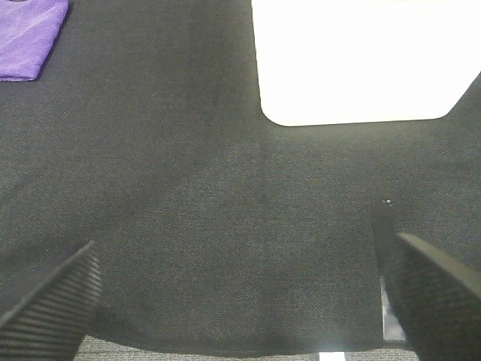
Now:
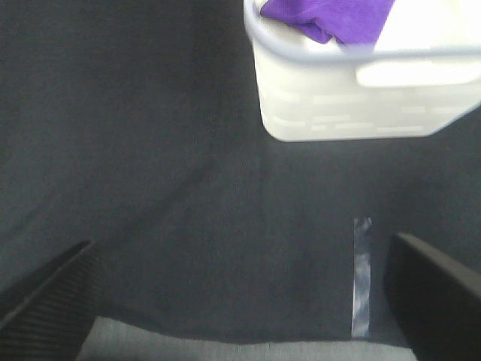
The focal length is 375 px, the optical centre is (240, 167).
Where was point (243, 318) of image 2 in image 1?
[244, 317]
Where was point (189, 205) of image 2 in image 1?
[180, 192]
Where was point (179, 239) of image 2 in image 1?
[168, 227]
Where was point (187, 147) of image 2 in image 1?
[180, 135]
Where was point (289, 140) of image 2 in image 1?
[291, 125]
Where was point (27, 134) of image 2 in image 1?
[8, 126]
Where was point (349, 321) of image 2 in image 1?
[380, 320]
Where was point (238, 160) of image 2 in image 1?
[236, 146]
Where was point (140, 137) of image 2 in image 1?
[130, 127]
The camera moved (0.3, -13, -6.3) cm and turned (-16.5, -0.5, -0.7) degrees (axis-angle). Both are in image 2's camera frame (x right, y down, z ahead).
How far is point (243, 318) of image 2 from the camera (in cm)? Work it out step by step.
In image 1: (244, 317)
Lens distortion: small
Corrected for the turn = (244, 317) rotated by (16.5, 0.5, 0.7) degrees = (246, 202)
Shift in y = 202 − 318 = -116 px
Pixels from centre = 202 − 167 = 35 px
Depth = (focal length × move down − pixels from centre × move ahead) / shift = (375 × (-13) − 35 × (-6.3)) / (-116) = (-4875 − (-220.5)) / (-116) = -4654.5 / (-116) = 40.1 cm
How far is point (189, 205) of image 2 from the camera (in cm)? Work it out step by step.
In image 1: (180, 192)
Lens distortion: small
Corrected for the turn = (180, 192) rotated by (16.5, 0.5, 0.7) degrees = (182, 82)
Shift in y = 82 − 205 = -123 px
Pixels from centre = 82 − 167 = -85 px
Depth = (focal length × move down − pixels from centre × move ahead) / shift = (375 × (-13) − (-85) × (-6.3)) / (-123) = (-4875 − 535.5) / (-123) = -5410.5 / (-123) = 44.0 cm
